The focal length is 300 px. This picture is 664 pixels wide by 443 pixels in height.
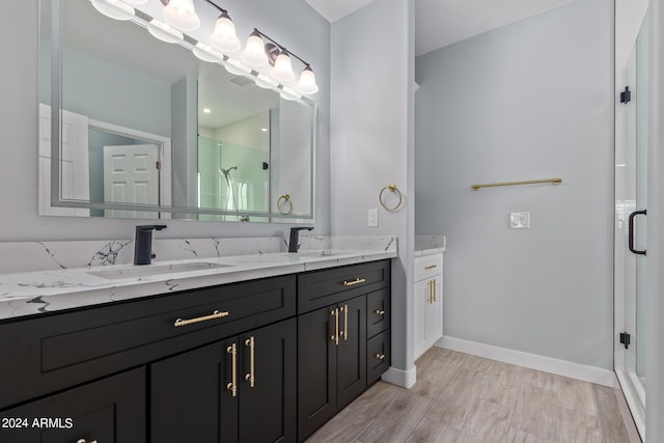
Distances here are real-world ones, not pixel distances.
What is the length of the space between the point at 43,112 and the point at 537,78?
296 centimetres

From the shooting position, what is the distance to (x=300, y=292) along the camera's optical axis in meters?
1.33

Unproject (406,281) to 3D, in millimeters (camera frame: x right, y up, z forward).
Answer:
(489, -397, 1987)

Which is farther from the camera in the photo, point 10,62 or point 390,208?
point 390,208

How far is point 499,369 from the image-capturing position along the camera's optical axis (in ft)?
7.34

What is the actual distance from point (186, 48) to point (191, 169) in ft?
1.98

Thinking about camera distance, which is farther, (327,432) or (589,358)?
(589,358)

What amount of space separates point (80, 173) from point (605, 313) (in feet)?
9.99

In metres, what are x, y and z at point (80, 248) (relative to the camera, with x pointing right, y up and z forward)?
(-0.94, -0.10, 1.13)

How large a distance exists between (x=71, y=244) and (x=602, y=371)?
10.0ft

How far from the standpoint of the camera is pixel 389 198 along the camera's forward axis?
6.81 ft

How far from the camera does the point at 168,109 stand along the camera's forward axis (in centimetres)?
143

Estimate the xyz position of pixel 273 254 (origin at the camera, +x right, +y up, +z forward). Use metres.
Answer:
(-0.35, -0.20, 1.79)

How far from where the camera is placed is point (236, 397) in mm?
1042

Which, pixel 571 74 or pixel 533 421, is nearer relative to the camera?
pixel 533 421

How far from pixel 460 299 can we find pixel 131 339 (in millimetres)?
2475

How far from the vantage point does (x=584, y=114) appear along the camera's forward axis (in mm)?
2107

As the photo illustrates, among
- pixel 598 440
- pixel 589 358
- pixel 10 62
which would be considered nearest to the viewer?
pixel 10 62

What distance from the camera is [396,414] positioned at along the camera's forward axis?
166 cm

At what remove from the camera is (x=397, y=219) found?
2.02 m

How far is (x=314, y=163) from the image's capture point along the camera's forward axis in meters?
2.25

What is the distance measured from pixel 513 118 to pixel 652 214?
1572 millimetres

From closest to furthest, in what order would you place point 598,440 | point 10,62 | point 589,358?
1. point 10,62
2. point 598,440
3. point 589,358
